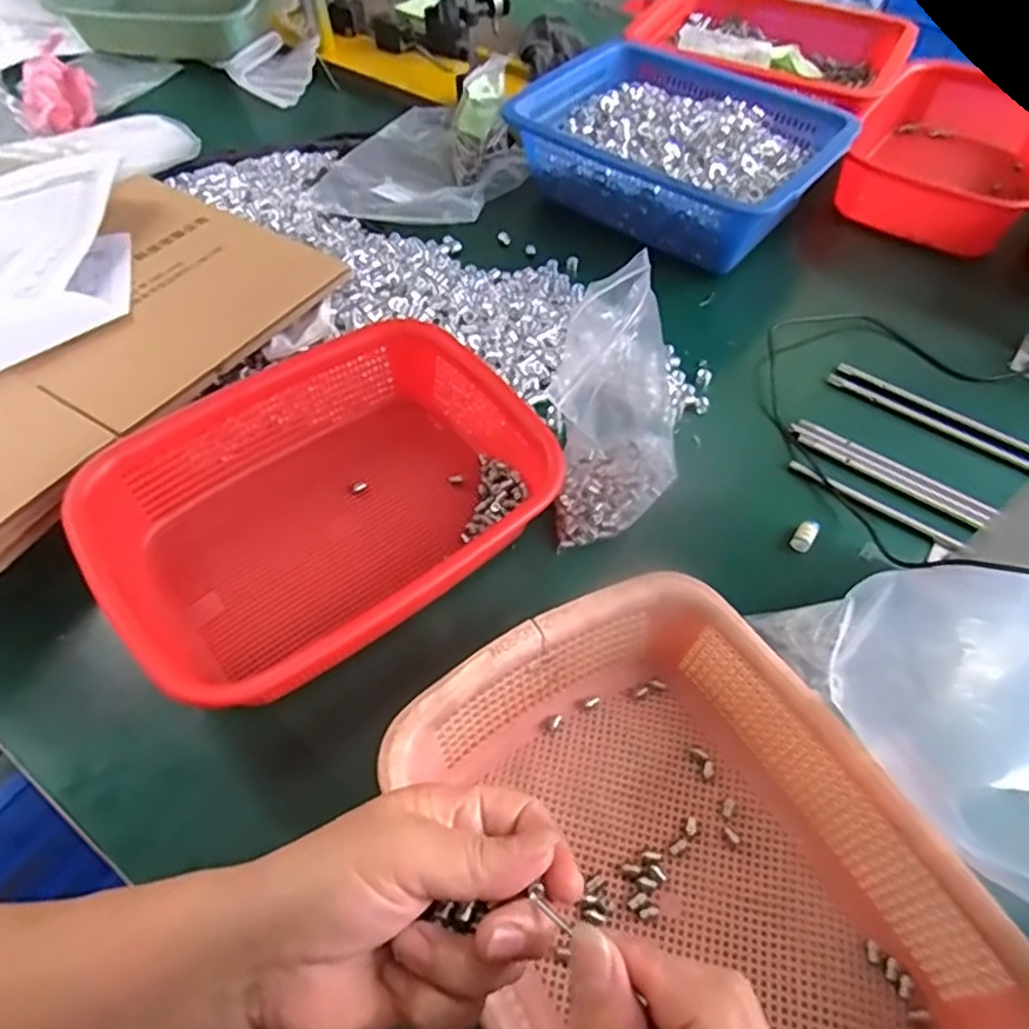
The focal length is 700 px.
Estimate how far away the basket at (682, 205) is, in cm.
75.8
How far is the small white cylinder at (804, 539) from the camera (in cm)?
52.2
